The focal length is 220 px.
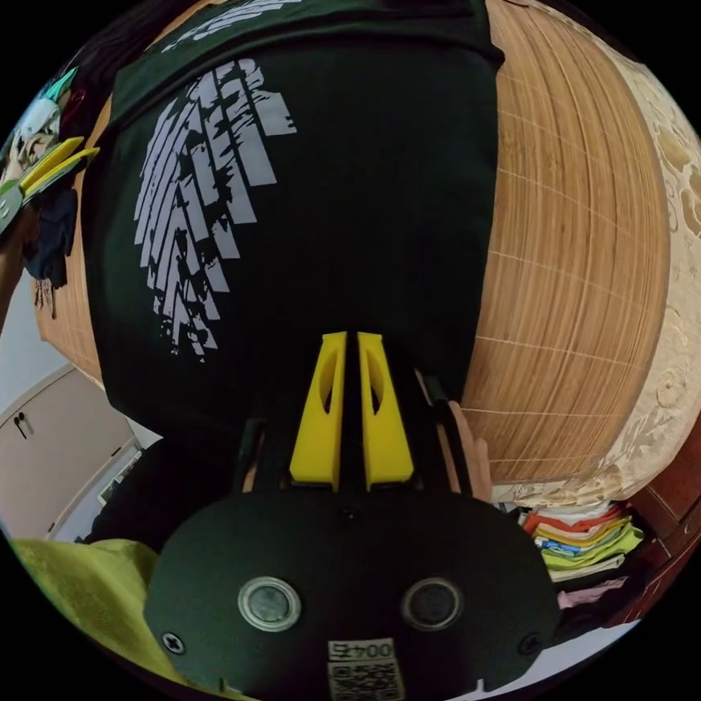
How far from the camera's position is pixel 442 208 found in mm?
121

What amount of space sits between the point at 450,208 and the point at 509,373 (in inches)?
5.46

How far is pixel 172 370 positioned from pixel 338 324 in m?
0.211

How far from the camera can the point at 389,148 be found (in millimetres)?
111

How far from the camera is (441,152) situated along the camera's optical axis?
10.6 cm

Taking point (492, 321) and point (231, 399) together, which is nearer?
point (492, 321)

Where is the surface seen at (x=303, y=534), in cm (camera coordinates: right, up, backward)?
(-1.1, -4.3, -4.1)

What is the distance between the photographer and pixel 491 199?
4.38 inches

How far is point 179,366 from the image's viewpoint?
0.208 meters

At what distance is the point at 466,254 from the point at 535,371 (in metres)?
0.121

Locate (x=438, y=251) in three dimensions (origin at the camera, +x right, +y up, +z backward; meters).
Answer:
(0.058, 0.065, -0.133)

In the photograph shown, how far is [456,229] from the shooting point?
12.5 cm

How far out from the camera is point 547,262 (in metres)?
0.124

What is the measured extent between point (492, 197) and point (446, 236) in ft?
0.150

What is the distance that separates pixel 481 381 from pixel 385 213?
0.151 metres

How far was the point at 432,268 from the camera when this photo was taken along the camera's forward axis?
13.8cm

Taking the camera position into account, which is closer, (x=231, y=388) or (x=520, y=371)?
(x=520, y=371)

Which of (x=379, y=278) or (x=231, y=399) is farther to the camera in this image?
(x=231, y=399)

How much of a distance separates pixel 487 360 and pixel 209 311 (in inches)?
9.49

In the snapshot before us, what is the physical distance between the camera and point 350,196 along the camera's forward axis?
129 millimetres

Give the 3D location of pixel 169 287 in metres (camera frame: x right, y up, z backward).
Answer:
(-0.182, 0.062, -0.176)
